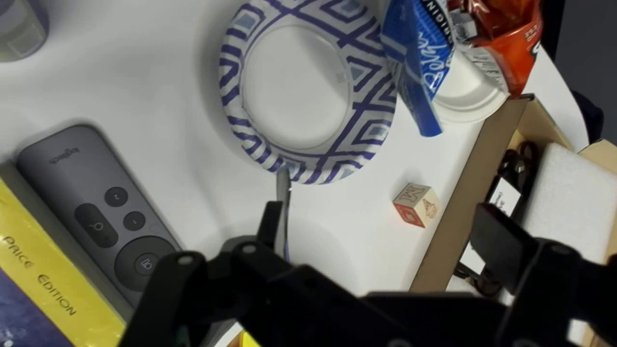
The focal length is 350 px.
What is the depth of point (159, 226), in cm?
24.1
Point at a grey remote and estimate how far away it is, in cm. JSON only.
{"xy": [96, 202], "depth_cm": 22.1}
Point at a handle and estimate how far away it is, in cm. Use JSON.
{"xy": [284, 185], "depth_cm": 18.1}
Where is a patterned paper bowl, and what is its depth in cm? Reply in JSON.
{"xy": [309, 166], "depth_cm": 26.8}
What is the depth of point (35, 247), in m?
0.178
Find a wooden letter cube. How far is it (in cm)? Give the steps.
Pixel: (417, 204)
Edge pixels: (402, 190), (433, 219)
Apparent span = sqrt((433 - 402)**2 + (219 - 190)**2) = 42 px
Real span ~ 4.1 cm
Distance = focal length * real span / apparent span = 350 * 4.1 / 42 = 34.2 cm
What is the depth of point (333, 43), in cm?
29.7
